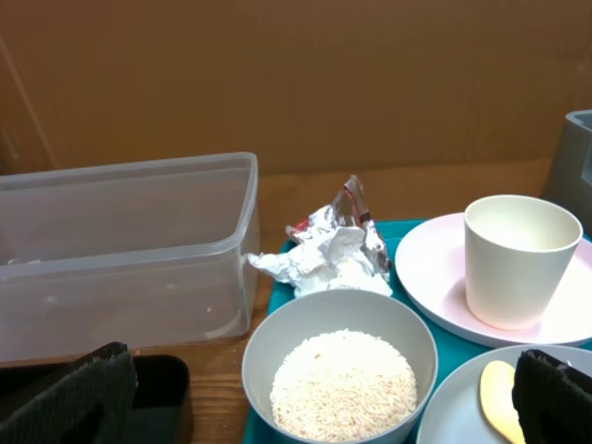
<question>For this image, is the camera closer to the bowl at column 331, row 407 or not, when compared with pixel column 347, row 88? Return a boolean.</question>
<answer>True</answer>
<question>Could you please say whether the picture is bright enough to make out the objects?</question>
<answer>Yes, it is well lit.</answer>
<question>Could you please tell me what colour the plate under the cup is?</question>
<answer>The plate under the cup is pale pink.</answer>
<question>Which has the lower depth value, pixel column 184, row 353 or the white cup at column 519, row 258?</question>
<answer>The white cup at column 519, row 258</answer>
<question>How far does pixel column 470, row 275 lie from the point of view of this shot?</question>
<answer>29.3 cm</answer>
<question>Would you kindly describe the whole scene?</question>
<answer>A wooden surface holds a clear plastic container on the left and a teal tray on the right. On and around the tray are a grey bowl of white grains, crumpled paper and foil, a cup standing on a plate, and another grey dish with a pale yellow item in it. Dark gripper parts show at the lower edges, and a plain brown surface fills the background.</answer>
